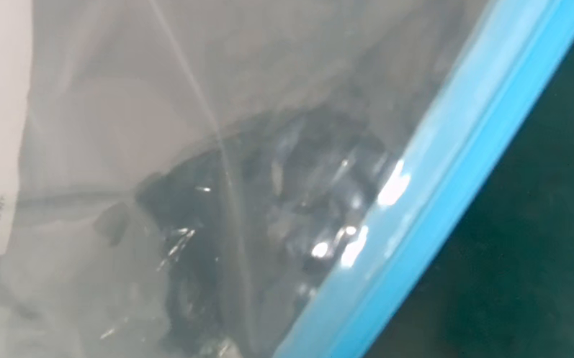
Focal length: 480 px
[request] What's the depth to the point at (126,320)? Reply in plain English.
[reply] Along the camera's viewing axis, the point at (126,320) is 15.2 centimetres out.
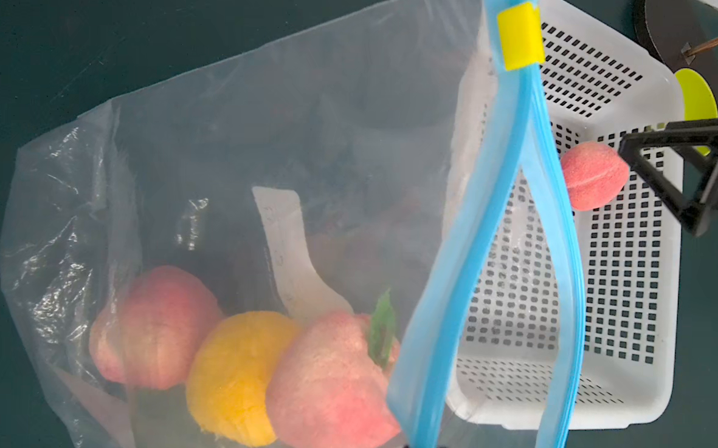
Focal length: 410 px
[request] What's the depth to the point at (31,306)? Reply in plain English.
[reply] Along the camera's viewing axis, the point at (31,306) is 31.6 centimetres out.
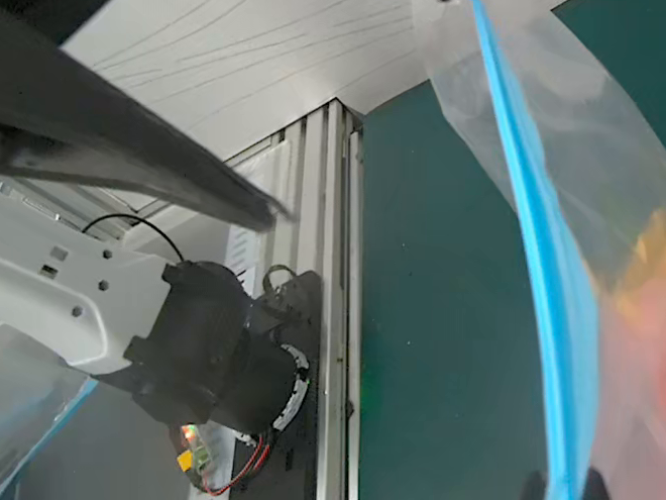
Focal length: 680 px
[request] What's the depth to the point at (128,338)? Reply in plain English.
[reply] Along the camera's viewing axis, the point at (128,338) is 47.6 centimetres out.
